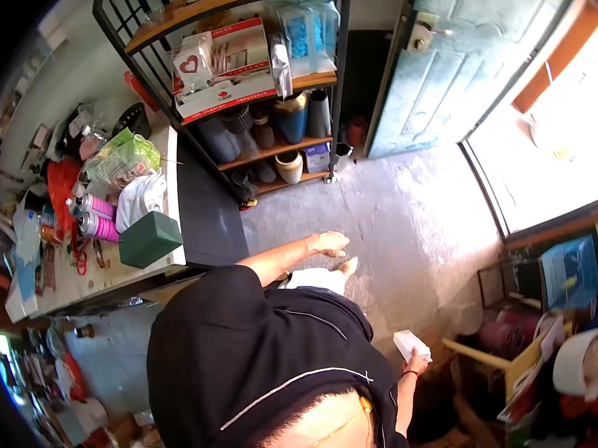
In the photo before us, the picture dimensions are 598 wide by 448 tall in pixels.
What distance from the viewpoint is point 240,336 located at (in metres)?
0.172

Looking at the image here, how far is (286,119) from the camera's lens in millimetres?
845

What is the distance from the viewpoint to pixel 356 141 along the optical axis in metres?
1.425

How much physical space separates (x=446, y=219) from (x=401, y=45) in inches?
46.33

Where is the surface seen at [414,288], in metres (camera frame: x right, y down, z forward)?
(0.716, 0.407, 1.274)

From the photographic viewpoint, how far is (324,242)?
0.521 m

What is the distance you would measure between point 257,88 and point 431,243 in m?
1.521

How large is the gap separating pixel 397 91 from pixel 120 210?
1.176 m

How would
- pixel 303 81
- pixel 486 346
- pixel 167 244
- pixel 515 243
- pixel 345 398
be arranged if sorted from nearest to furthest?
pixel 345 398
pixel 167 244
pixel 303 81
pixel 486 346
pixel 515 243

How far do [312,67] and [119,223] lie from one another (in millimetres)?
780

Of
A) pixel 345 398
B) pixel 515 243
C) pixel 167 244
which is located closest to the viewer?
pixel 345 398

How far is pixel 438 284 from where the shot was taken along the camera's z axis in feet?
4.161

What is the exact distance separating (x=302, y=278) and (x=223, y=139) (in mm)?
637

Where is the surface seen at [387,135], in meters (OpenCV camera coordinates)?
(0.521, -0.539, 1.238)

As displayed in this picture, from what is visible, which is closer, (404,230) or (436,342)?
(436,342)

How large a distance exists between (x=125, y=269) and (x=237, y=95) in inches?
48.54

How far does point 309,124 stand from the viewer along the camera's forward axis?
0.947 metres

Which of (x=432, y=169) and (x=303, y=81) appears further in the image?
(x=432, y=169)

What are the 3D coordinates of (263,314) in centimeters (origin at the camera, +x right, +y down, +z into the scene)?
(-4.0, 9.6, 23.2)

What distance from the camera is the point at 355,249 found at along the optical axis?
1.373m

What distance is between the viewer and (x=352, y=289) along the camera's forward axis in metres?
1.330

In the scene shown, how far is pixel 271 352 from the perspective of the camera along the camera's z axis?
18.2 centimetres

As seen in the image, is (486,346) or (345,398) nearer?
(345,398)
